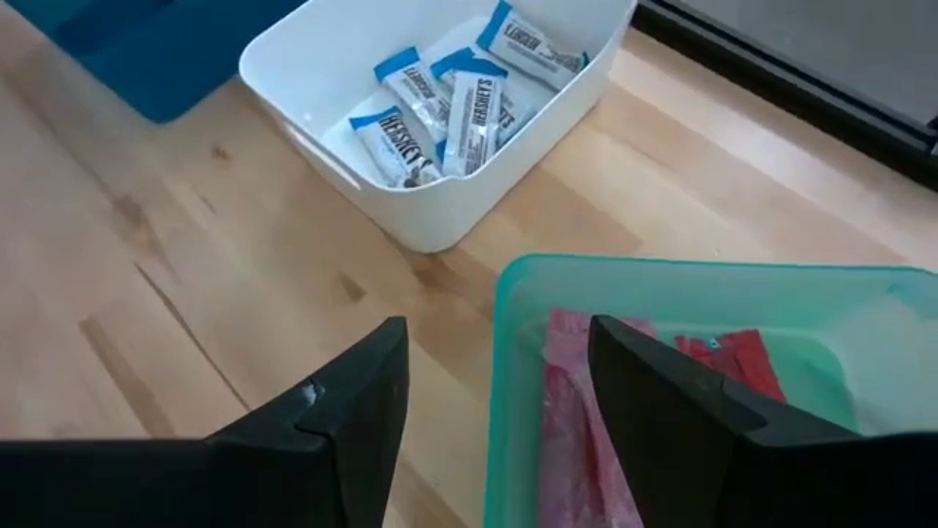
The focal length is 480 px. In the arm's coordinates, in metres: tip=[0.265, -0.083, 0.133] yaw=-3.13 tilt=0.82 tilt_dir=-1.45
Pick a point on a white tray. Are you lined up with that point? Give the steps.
White tray: pixel (438, 220)
Where the gripper would land if lowered straight down: (520, 424)
Gap right in the image: about -0.038 m
Gap up in the image: about 0.095 m
Image right, in the arm's axes = (cos(yaw), sin(yaw)) = (cos(-3.13), sin(-3.13)) = (-1.000, -0.012)
Image up, in the arm's axes = (-sin(yaw), cos(yaw)) = (0.012, -1.000)
Move = gap right * image right + gap up * image up = -0.038 * (-1.000, -0.012) + 0.095 * (0.012, -1.000) = (0.039, -0.095) m
New position = tip + move = (0.265, -0.083) + (0.039, -0.095) = (0.304, -0.178) m
Distance to move = sqrt(0.039^2 + (-0.095)^2) = 0.103 m
Lined up (within 0.02 m)? 0.103 >= 0.02, so no
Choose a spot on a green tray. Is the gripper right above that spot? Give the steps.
Green tray: pixel (689, 286)
Where the gripper would land if lowered straight down: (520, 424)
Gap right in the image: about 0.078 m
Gap up in the image: about 0.053 m
Image right, in the arm's axes = (cos(yaw), sin(yaw)) = (cos(-3.13), sin(-3.13)) = (-1.000, -0.012)
Image up, in the arm's axes = (-sin(yaw), cos(yaw)) = (0.012, -1.000)
Move = gap right * image right + gap up * image up = 0.078 * (-1.000, -0.012) + 0.053 * (0.012, -1.000) = (-0.077, -0.054) m
New position = tip + move = (0.265, -0.083) + (-0.077, -0.054) = (0.188, -0.137) m
Distance to move = sqrt((-0.077)^2 + (-0.054)^2) = 0.094 m
Lined up (within 0.02 m)? 0.094 >= 0.02, so no
